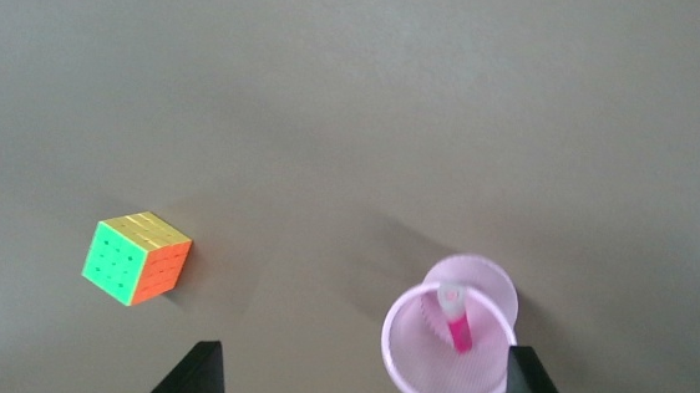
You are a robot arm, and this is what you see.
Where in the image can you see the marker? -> [455, 321]
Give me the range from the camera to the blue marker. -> Not in this picture
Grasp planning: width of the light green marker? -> Light green marker not visible
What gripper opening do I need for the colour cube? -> 3.4 inches
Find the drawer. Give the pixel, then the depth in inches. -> Drawer not visible
